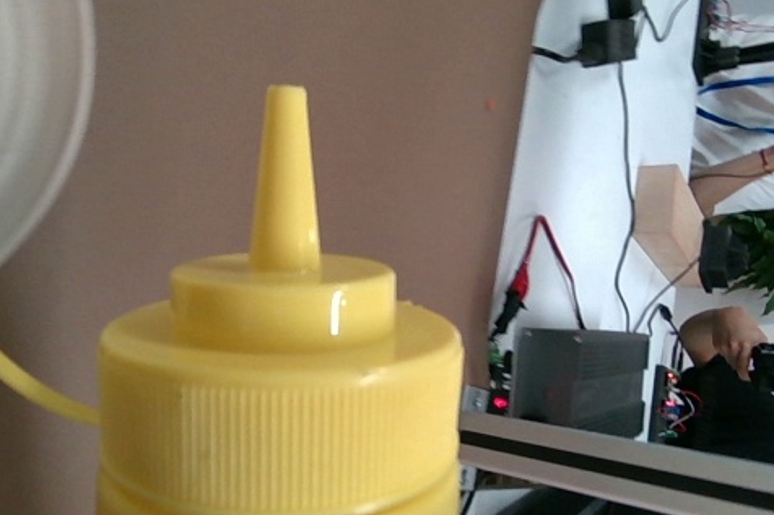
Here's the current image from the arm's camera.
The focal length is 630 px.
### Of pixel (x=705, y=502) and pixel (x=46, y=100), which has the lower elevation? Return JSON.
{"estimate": "pixel (x=46, y=100)"}

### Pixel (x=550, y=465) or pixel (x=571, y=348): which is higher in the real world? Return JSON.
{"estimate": "pixel (x=550, y=465)"}

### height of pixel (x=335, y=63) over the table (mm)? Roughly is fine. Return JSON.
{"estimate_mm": 0}

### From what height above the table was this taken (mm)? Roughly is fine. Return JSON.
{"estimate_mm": 228}

